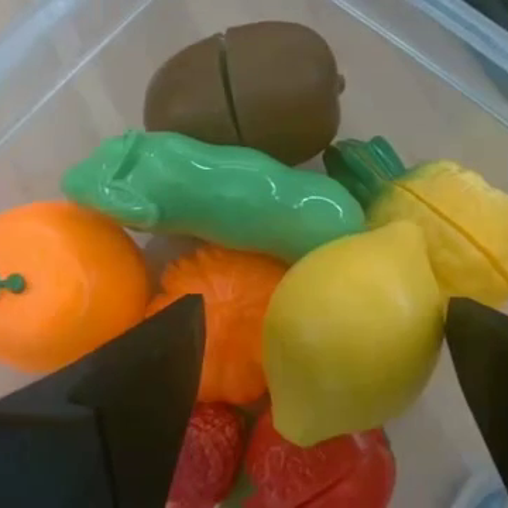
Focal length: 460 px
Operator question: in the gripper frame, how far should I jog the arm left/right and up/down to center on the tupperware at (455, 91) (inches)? right 2.5; up 2.0
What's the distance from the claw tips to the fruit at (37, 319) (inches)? 3.0
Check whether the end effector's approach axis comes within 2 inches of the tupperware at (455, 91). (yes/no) No.
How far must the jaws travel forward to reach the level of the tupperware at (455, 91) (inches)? 4.4
